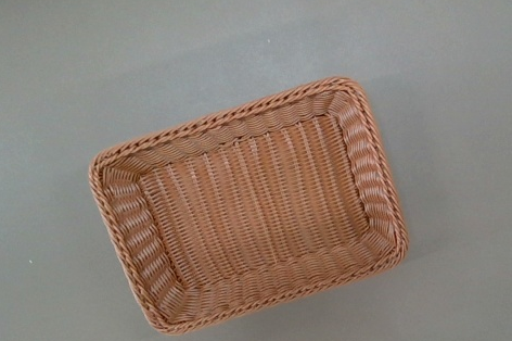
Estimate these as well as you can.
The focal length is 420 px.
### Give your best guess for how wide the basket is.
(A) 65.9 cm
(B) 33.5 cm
(B) 33.5 cm

